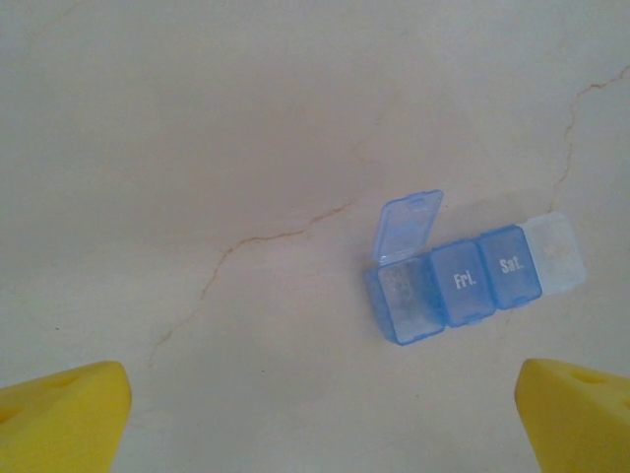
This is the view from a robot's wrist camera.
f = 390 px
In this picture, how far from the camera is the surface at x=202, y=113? The depth is 197 millimetres.
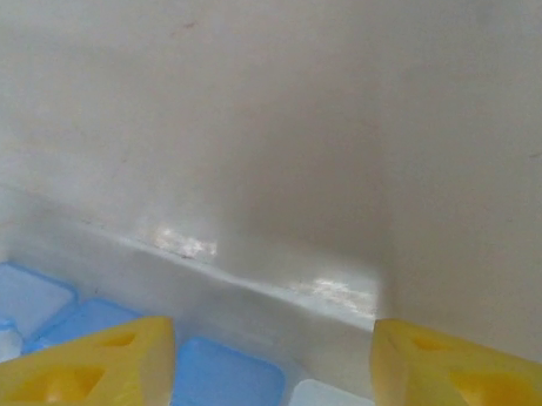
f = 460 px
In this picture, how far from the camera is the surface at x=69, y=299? The depth is 116 millimetres.
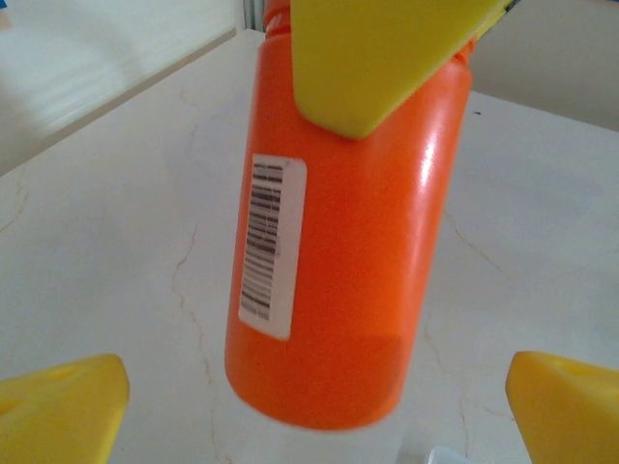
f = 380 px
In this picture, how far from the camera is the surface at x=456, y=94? The depth is 78 millimetres.
